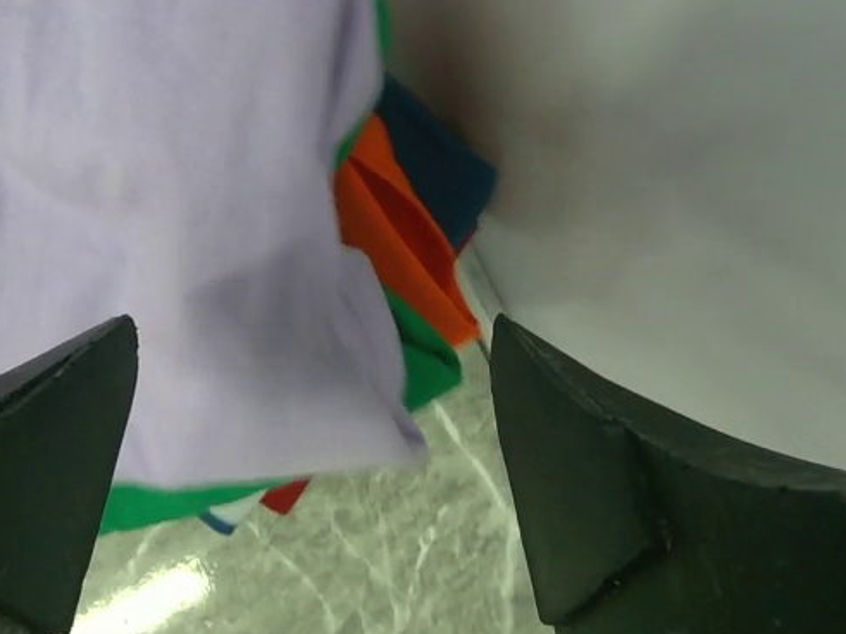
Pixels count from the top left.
[request] What is the fingertip distance to the cloth at (31, 100)? Tell me briefly.
[reply] The distance from the fingertips to the cloth at (31, 100) is 11.5 centimeters.
